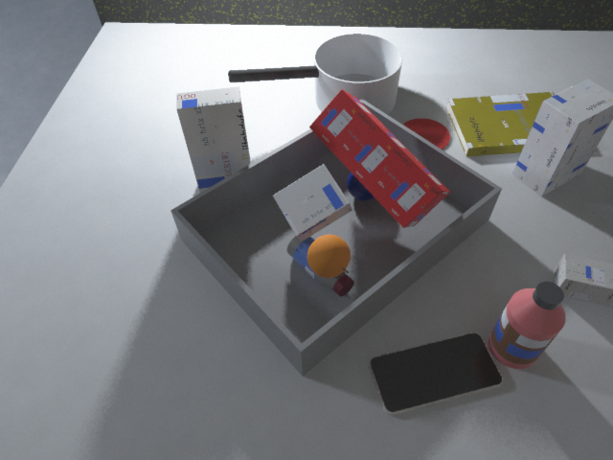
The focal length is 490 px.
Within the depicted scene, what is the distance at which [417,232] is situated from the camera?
0.787 m

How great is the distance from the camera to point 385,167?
71.0 centimetres

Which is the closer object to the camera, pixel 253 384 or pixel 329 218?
pixel 253 384

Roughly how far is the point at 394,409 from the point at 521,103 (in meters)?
0.663

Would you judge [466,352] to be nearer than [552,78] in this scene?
Yes

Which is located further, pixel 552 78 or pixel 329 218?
pixel 552 78

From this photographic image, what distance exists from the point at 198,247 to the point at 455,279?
0.383 meters

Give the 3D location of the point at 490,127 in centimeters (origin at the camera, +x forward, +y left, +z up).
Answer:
(91.5, -34.3, 19.0)

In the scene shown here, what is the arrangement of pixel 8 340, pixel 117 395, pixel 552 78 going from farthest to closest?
pixel 552 78
pixel 8 340
pixel 117 395

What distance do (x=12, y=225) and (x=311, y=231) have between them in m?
0.508

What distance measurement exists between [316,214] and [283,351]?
0.196 meters

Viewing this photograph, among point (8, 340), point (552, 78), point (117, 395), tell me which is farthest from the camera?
point (552, 78)

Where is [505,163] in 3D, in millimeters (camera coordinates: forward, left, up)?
(884, -357, 120)

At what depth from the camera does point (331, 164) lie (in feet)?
2.916

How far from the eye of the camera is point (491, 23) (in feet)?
3.793

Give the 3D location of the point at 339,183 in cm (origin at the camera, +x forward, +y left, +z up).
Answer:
(85.8, -5.8, 8.1)

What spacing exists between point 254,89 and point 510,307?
691 millimetres

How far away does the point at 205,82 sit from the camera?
1059 millimetres

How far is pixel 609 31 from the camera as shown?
45.24 inches

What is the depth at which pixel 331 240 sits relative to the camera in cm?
65.4

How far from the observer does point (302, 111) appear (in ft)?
3.247

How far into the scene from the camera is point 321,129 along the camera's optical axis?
2.460 ft

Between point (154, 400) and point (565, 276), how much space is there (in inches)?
22.80
